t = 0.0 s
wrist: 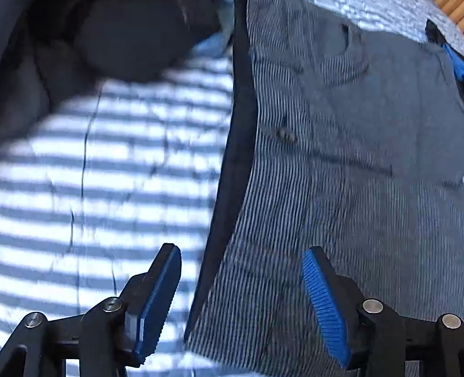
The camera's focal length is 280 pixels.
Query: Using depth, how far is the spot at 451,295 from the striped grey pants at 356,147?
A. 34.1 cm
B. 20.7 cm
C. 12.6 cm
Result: B
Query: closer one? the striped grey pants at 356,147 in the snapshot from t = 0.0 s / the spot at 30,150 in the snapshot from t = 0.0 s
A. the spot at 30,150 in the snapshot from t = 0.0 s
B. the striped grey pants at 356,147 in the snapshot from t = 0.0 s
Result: A
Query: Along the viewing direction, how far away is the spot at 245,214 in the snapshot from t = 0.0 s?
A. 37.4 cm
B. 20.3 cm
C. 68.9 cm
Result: B
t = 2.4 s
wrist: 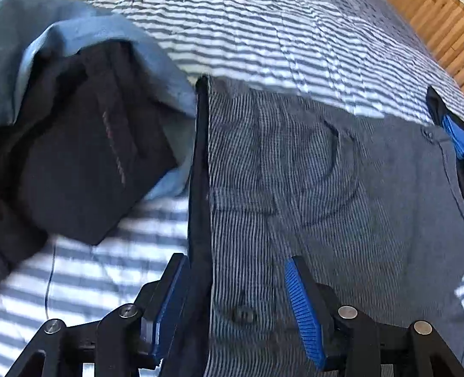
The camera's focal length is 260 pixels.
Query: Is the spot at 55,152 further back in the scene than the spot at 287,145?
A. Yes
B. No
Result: B
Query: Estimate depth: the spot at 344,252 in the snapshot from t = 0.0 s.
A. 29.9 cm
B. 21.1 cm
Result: B
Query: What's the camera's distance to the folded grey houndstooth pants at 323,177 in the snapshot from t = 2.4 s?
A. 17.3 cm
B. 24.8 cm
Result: B
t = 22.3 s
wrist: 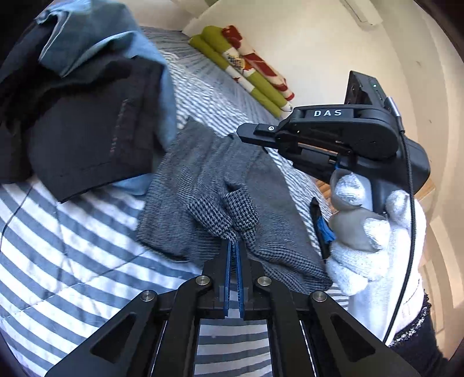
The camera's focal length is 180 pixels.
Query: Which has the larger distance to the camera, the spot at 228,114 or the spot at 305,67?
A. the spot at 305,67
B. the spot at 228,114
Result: A
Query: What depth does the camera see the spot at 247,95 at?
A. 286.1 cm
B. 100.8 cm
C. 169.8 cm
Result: B
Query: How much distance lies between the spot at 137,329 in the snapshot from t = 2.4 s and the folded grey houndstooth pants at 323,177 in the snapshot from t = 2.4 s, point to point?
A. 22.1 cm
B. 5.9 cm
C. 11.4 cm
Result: A
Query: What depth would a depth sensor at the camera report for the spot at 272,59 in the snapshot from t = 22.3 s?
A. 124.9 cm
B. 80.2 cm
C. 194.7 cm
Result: A
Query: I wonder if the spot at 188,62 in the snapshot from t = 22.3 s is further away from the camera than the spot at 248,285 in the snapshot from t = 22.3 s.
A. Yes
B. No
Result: A
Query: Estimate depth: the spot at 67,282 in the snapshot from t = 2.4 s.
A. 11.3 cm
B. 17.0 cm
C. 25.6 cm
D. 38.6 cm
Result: B
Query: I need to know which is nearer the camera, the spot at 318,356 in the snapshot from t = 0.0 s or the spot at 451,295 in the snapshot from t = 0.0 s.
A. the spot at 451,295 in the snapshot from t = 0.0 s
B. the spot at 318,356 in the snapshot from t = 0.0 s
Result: B
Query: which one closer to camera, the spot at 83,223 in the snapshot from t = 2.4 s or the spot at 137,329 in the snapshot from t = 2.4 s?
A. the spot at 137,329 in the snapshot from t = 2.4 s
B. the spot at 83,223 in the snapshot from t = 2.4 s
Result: A
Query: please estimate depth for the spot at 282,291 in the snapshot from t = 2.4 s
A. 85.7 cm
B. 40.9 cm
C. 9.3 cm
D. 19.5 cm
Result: D
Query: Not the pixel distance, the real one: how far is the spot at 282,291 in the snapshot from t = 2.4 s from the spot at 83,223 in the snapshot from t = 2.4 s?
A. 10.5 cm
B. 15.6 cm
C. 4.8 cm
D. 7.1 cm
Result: B
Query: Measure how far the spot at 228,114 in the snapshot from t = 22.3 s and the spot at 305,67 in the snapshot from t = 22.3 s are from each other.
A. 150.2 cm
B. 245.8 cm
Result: A
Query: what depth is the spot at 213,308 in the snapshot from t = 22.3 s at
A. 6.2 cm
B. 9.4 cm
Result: A
